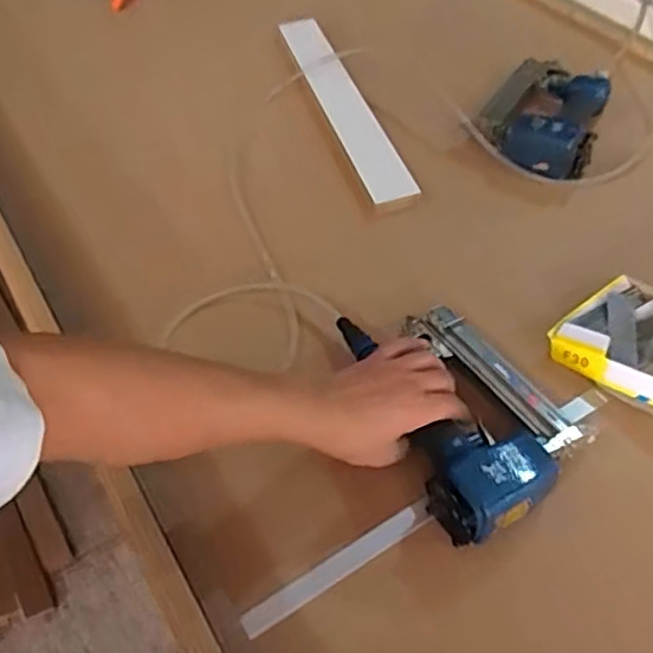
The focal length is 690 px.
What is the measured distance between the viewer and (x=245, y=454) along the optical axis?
2.185ft

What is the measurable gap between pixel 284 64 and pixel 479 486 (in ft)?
2.421

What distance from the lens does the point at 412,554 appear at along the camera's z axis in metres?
0.603

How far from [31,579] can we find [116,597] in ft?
0.649

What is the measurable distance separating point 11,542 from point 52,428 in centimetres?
128.8

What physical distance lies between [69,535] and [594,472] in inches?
50.55

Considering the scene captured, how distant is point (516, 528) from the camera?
61.0cm

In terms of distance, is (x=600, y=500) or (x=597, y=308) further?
(x=597, y=308)

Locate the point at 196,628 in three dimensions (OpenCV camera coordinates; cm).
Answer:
(-10.5, 24.5, 56.2)

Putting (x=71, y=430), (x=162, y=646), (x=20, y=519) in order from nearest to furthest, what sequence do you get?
(x=71, y=430) → (x=162, y=646) → (x=20, y=519)

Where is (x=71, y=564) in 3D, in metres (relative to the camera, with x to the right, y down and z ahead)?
(-0.563, 0.526, 1.530)

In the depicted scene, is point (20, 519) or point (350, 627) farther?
point (20, 519)

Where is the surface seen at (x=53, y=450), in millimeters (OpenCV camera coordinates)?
(-179, 81, 456)

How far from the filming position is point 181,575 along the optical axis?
576mm

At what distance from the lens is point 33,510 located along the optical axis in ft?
5.156

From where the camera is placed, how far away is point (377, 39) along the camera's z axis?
1.506m

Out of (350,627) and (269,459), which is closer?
(350,627)

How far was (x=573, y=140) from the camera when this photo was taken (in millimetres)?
859

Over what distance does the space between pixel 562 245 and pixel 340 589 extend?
0.488 meters

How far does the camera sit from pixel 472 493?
0.570m

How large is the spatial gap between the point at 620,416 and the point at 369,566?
0.283m

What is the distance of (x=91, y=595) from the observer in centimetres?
149.2

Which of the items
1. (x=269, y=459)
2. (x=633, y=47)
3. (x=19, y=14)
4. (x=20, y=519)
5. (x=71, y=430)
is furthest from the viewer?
(x=19, y=14)
